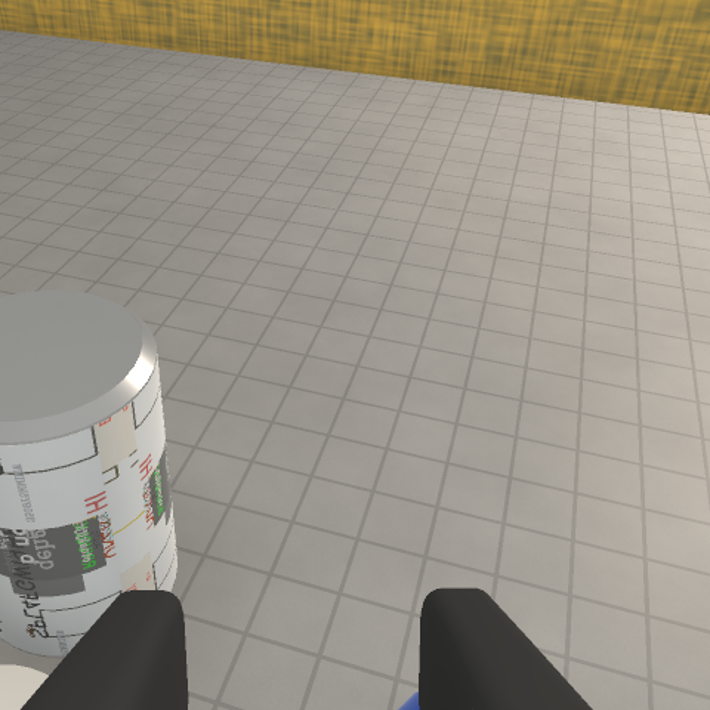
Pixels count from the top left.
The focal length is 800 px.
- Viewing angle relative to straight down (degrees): 53 deg
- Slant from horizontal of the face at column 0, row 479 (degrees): 90 deg
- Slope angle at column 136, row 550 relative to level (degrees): 90 deg
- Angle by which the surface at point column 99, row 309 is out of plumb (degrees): 90 deg
